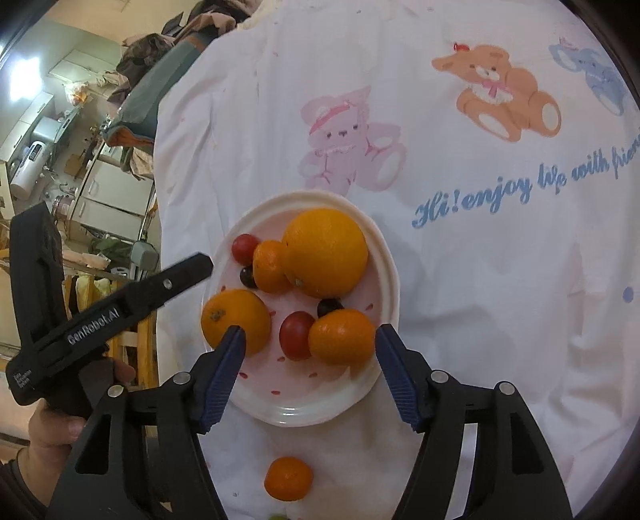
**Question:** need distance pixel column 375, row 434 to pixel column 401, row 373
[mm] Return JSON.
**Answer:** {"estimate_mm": 103}

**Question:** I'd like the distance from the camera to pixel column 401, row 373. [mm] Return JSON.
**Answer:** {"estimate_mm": 81}

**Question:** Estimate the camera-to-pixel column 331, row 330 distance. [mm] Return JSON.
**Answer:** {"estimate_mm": 151}

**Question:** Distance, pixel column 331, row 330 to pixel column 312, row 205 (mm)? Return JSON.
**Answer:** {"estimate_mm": 105}

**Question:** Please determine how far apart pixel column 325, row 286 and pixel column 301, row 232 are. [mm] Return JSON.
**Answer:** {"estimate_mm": 38}

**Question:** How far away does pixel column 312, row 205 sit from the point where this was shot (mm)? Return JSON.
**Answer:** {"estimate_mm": 202}

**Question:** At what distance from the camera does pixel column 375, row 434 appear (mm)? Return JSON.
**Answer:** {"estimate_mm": 143}

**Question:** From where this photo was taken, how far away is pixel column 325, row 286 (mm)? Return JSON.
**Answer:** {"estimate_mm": 158}

